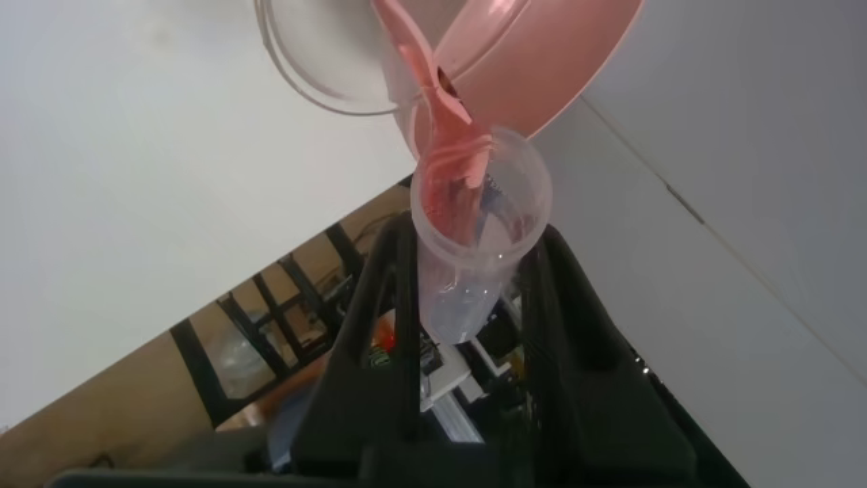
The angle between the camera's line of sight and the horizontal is 17 deg.
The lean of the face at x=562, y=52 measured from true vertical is 23 deg.
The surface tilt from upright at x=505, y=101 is 20 deg.
